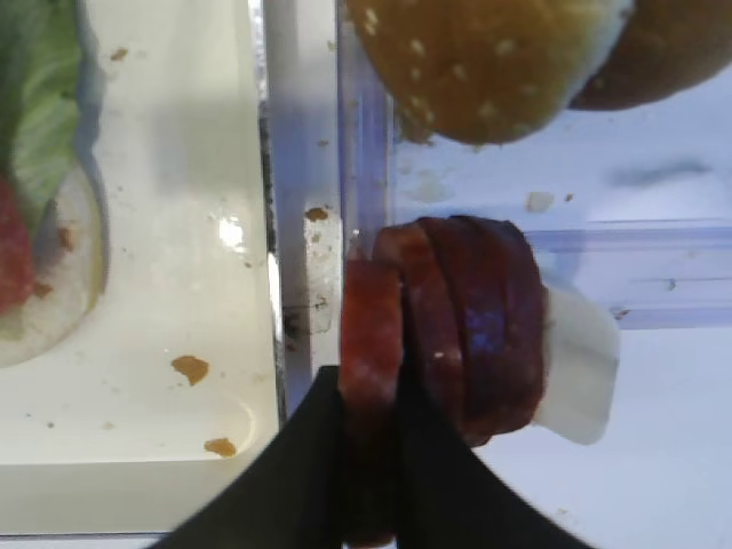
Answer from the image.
(1) Order pixel [662, 145] and the meat patties seen at [452, 332] by distance to the camera: which is closest?
Solution: the meat patties seen at [452, 332]
(2) Let me know the depth of pixel [221, 304]. Measure in millimeters.
Solution: 181 millimeters
(3) Give the depth of pixel [633, 412] relative to the camera. Measure in millimeters.
Solution: 205 millimeters
(4) Judging from the image, how far is the meat patties seen at [452, 332] from pixel [604, 530], in millimeters?
Solution: 161 millimeters
(5) What is the range offset of pixel [604, 530] behind pixel [118, 89], in millimeters?
Solution: 68 millimeters
(6) What's the range from the camera to pixel [472, 40], in millimeters?
Solution: 83 millimeters
(7) Depth estimate for pixel [403, 68], please. Measure in millimeters.
Solution: 101 millimeters
